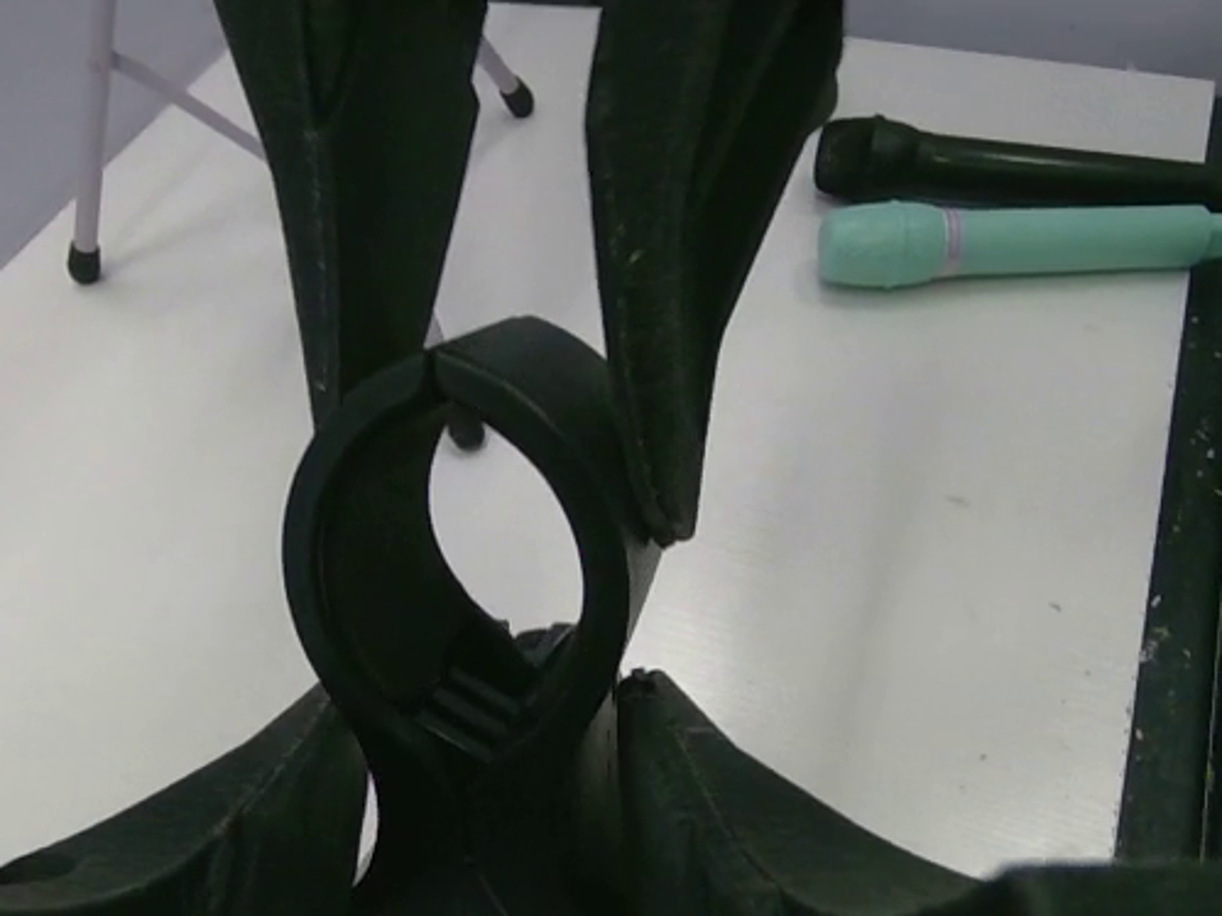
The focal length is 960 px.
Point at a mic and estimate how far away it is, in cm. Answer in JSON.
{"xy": [877, 157], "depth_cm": 54.7}
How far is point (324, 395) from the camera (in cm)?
12.3
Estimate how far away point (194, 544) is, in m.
0.494
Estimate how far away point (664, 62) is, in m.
0.094
